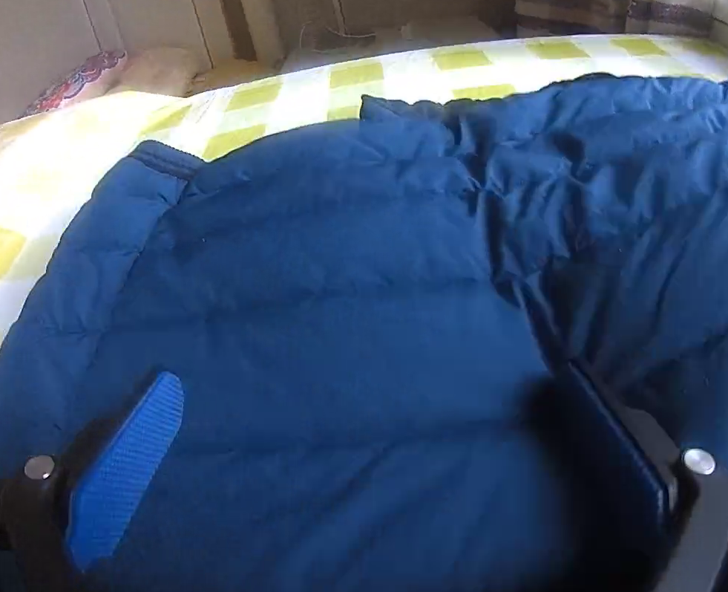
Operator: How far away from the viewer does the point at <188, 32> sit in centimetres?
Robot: 102.0 cm
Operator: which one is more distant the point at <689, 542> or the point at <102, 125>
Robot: the point at <102, 125>
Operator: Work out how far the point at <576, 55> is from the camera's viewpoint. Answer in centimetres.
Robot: 40.9 cm
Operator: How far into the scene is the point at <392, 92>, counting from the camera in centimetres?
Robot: 40.4 cm
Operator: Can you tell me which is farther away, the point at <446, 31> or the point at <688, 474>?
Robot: the point at <446, 31>
